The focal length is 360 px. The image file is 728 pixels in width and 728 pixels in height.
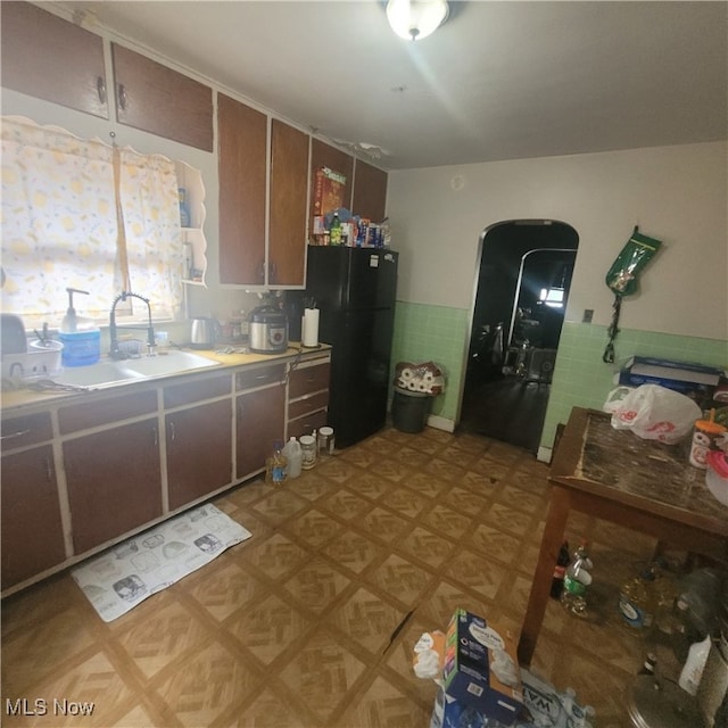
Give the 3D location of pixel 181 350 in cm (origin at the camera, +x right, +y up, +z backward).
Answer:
(-115, 8, -226)

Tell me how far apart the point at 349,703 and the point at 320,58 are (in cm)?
265

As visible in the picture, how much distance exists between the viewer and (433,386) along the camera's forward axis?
3.31 m

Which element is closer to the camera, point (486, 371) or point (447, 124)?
point (447, 124)

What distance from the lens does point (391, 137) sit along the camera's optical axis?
263cm

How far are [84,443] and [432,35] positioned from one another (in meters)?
2.25

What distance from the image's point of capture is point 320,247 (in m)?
2.76

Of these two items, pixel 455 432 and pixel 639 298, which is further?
pixel 455 432

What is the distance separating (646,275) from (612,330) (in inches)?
16.7

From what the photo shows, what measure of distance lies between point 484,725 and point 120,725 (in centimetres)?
113

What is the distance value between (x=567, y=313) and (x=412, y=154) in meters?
1.80

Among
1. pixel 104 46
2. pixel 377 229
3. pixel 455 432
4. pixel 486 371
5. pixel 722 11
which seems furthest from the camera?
pixel 486 371

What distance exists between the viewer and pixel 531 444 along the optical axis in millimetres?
3375

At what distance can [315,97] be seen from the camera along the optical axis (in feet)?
6.88

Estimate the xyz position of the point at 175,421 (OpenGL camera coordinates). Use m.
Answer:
(-0.99, -0.30, -1.89)

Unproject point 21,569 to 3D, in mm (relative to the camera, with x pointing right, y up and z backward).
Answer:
(-1396, -836, -1469)

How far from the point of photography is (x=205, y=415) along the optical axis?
6.69ft

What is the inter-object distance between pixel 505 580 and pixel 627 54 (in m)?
2.41

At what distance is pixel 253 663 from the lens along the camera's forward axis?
134 centimetres

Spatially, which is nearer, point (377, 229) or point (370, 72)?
point (370, 72)

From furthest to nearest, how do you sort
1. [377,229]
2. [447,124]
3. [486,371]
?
[486,371], [377,229], [447,124]

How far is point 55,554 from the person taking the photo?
61.4 inches

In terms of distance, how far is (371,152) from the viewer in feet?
9.84
